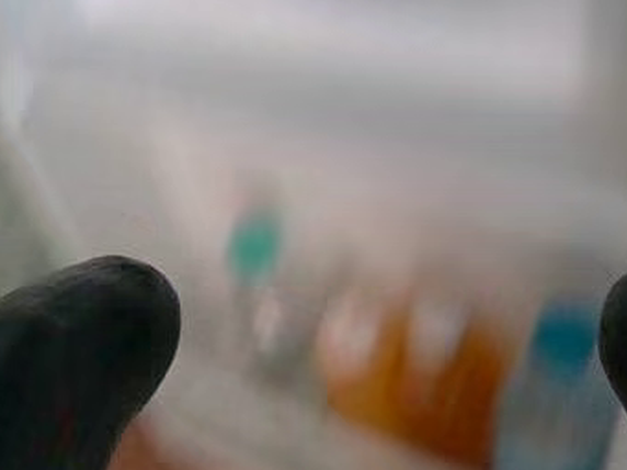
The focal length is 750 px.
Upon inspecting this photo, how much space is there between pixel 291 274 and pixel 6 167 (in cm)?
16.8

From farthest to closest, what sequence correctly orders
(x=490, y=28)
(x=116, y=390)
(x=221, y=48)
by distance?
(x=221, y=48)
(x=490, y=28)
(x=116, y=390)

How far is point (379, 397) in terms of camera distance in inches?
16.73

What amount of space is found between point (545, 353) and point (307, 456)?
16.7cm

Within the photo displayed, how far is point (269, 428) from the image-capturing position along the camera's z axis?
46.3 centimetres

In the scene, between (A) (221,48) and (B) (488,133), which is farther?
(A) (221,48)

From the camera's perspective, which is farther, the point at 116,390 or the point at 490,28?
the point at 490,28

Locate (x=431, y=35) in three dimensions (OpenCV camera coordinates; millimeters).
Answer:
(46, -78, 295)

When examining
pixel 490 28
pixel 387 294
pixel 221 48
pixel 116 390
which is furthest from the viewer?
pixel 387 294

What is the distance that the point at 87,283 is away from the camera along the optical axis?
8.7 cm

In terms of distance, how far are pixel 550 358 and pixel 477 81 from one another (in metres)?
0.140

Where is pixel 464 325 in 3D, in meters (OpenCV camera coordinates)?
(0.080, 0.049, 0.395)

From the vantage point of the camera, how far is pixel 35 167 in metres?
0.413

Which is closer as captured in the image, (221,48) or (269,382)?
(221,48)

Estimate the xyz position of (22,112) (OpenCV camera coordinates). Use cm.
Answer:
(-14.7, -6.2, 38.1)

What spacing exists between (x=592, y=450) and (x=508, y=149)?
6.47 inches

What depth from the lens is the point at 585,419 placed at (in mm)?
346

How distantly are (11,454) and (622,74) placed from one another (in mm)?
250

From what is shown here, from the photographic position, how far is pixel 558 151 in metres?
0.277

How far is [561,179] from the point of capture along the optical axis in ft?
0.881

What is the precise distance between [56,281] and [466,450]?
0.362 metres

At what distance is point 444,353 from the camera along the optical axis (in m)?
0.398

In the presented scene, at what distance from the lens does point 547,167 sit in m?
0.273
